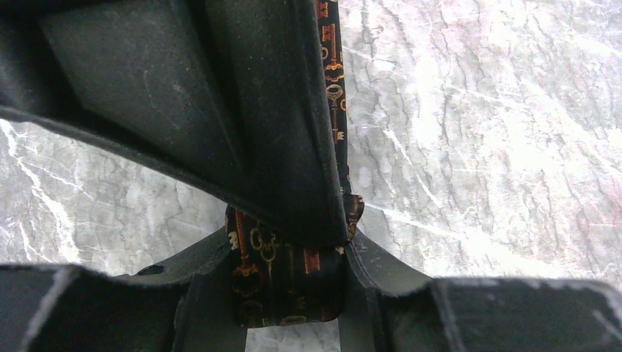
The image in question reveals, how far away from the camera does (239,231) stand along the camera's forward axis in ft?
0.326

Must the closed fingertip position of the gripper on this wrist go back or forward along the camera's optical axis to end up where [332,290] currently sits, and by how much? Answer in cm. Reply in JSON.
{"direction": "back", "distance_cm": 5.0}

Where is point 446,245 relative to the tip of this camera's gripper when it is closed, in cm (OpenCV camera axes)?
(7.2, 1.5, 0.4)

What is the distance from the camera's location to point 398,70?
0.167 meters

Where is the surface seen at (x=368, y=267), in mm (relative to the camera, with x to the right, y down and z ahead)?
(15, 23, 80)

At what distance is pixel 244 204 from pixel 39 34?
56 millimetres

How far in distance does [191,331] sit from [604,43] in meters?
0.238

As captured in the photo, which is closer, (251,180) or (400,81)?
(251,180)

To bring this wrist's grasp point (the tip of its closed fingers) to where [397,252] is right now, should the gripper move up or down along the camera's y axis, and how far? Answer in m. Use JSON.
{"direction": "down", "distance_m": 0.018}

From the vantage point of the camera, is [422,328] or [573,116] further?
[573,116]

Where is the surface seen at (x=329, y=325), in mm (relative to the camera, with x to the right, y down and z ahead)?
(9, 69, 146)

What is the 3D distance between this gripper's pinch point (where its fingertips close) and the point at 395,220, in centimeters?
4.8

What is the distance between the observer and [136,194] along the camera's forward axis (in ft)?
0.509

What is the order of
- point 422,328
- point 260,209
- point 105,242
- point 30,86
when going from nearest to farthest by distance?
1. point 422,328
2. point 30,86
3. point 260,209
4. point 105,242

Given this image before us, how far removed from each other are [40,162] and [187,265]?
0.133 m

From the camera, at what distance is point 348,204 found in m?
0.113

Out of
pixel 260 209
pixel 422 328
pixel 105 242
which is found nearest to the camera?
pixel 422 328

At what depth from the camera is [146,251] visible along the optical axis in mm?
151

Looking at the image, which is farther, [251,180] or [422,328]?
[251,180]

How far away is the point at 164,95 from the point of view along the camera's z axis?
0.069m

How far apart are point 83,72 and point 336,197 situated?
6.5cm

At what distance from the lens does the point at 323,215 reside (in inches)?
3.55

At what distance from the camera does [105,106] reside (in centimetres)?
7.0

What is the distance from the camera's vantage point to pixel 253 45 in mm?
65

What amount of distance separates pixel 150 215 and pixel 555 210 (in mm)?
200

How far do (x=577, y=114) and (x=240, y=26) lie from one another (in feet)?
0.607

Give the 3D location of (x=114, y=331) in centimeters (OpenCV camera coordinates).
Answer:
(-2.6, 2.1, 4.2)
